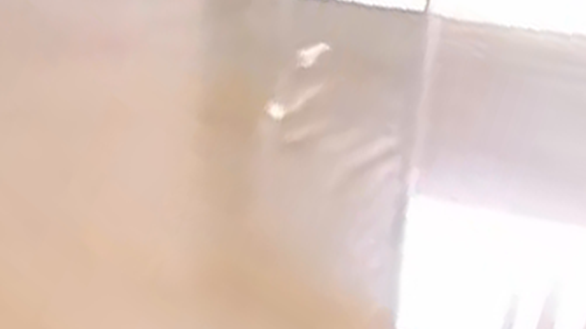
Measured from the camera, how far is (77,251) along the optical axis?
1.824ft

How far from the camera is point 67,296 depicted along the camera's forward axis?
51.4 cm

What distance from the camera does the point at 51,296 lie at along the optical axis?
20.27 inches

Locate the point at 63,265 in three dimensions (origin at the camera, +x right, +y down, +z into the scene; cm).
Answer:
(-9.6, 4.2, 53.9)

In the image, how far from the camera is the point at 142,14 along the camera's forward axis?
3.034ft

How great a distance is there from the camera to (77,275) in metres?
0.53

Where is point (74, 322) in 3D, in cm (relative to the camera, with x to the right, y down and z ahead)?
(-8.5, 6.2, 50.1)

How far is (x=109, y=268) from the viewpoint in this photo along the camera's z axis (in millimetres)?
541

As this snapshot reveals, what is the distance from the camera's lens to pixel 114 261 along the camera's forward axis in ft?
1.80

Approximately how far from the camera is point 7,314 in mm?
511

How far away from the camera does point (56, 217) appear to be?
0.59m
